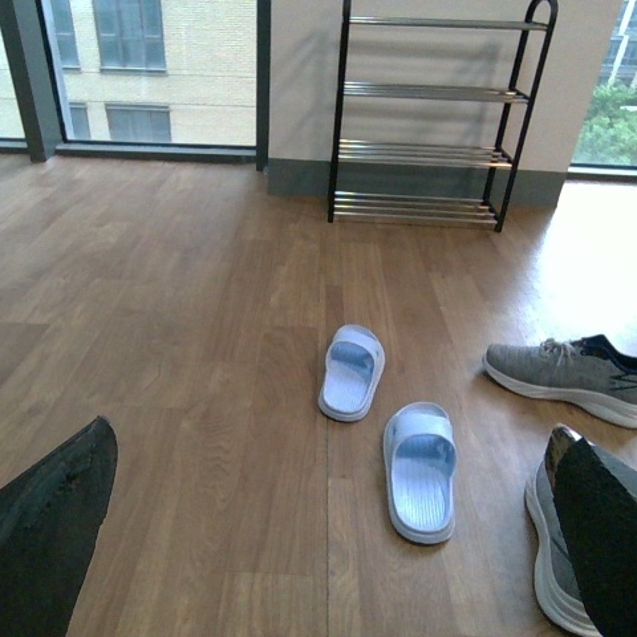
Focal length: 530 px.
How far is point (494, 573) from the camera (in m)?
0.62
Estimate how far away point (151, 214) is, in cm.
160.0
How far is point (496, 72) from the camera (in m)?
1.48
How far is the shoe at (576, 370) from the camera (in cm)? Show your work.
True size ~ 10.8 cm
Edge pixels: (567, 400), (587, 337)
Size in pixels = sqrt((587 - 567)**2 + (400 - 337)**2) = 66 px
Distance from the camera = focal length * true size / size in pixels = 530 * 10.8 / 66 = 86.7 cm
